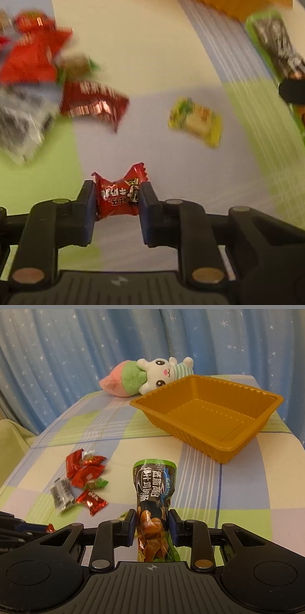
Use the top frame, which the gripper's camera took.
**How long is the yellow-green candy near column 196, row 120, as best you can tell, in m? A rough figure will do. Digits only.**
0.05

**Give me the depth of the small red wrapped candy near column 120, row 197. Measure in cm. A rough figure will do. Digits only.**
15

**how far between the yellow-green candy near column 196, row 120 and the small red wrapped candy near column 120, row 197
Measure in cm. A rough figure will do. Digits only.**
12

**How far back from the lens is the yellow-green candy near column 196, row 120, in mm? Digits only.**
242

